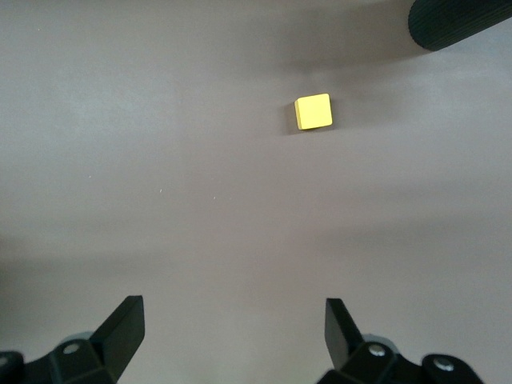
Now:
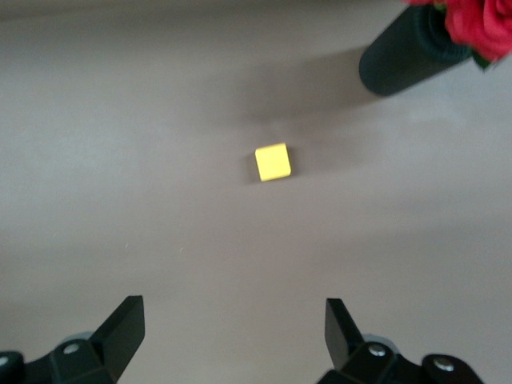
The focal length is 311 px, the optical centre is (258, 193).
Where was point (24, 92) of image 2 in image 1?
[61, 25]
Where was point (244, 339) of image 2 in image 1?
[272, 287]
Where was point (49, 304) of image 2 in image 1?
[83, 244]
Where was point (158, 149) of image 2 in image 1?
[197, 93]
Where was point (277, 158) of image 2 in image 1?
[319, 107]
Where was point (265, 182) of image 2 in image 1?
[303, 133]
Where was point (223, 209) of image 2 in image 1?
[260, 158]
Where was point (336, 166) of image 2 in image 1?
[376, 120]
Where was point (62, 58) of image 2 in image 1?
out of view
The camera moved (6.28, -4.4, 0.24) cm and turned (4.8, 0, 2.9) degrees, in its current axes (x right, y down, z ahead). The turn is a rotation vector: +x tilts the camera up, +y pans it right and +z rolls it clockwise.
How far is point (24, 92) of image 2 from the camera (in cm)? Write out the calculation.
Same point in image 1: (61, 25)
Lens distortion: small
Without the rotation = (61, 25) rotated by (-4.8, 0, -2.9) degrees = (61, 67)
Disparity in x = 61 - 24 = 37 px
Pixels from centre = 61 - 258 = -197 px
Depth = (focal length × move right - pixels from centre × move ahead) / disparity = (311 × 6.28 - (-197) × 0.24) / 37 = (1953.08 - (-47.28)) / 37 = 2000.36 / 37 = 54.1 cm
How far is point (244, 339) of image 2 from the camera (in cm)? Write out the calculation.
Same point in image 1: (272, 287)
Lens distortion: small
Without the rotation = (272, 287) rotated by (-4.8, 0, -2.9) degrees = (278, 315)
Disparity in x = 278 - 244 = 34 px
Pixels from centre = 278 - 258 = 20 px
Depth = (focal length × move right - pixels from centre × move ahead) / disparity = (311 × 6.28 - 20 × 0.24) / 34 = (1953.08 - 4.8) / 34 = 1948.28 / 34 = 57.3 cm
